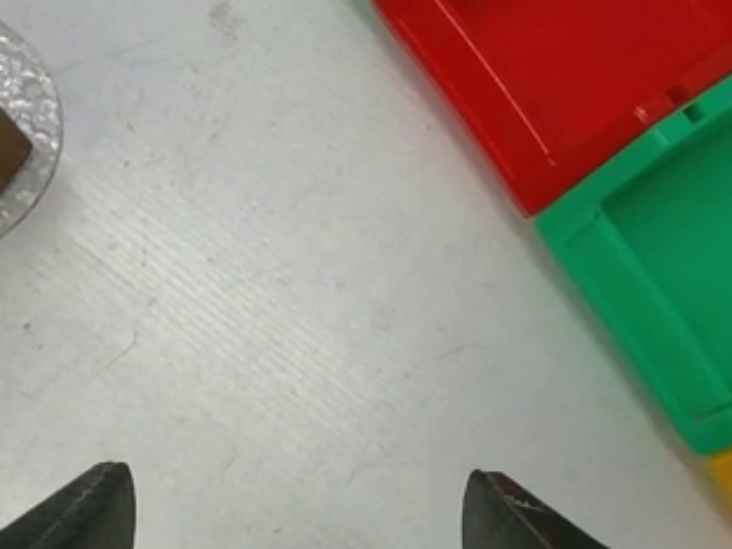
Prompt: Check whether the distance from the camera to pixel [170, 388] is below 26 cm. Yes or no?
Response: No.

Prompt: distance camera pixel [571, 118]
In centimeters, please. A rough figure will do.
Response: ~43 cm.

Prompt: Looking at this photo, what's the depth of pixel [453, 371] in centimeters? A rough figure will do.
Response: ~41 cm.

